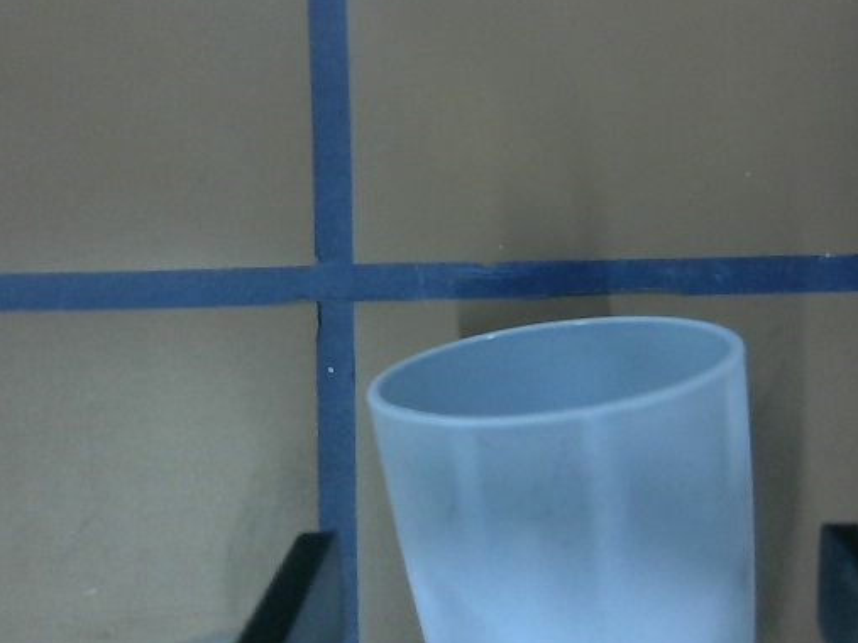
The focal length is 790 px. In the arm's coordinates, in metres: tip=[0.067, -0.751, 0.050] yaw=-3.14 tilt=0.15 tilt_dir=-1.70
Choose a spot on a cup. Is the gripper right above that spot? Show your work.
Cup: pixel (567, 459)
Spot straight below the gripper: (574, 546)
Offset right in the picture ≈ -0.001 m
Offset up in the picture ≈ 0.018 m
Picture right, in the arm's axes = (cos(yaw), sin(yaw)) = (cos(-3.14), sin(-3.14)) = (-1.000, -0.002)
Picture up, in the arm's axes = (-sin(yaw), cos(yaw)) = (0.002, -1.000)
Move = offset right × picture right + offset up × picture up = -0.001 × (-1.000, -0.002) + 0.018 × (0.002, -1.000) = (0.001, -0.018) m
New position = tip + move = (0.067, -0.751) + (0.001, -0.018) = (0.068, -0.769) m
Distance to move = √(0.001² + (-0.018)²) = 0.018 m
Lined up (within 0.02 m)? 0.018 < 0.02, so yes
